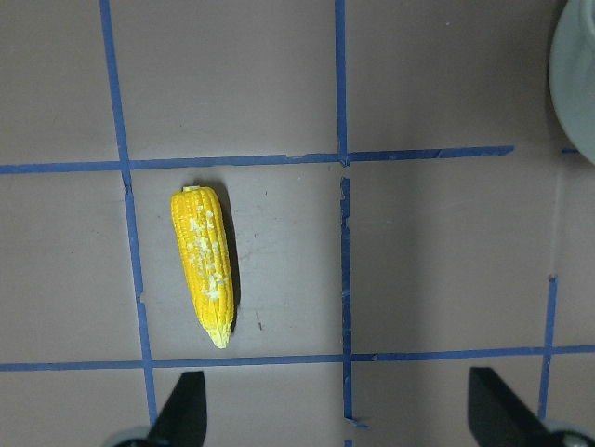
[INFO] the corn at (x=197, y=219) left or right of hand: left
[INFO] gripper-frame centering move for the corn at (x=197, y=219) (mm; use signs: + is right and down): (-119, -33)
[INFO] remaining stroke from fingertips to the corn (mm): 291
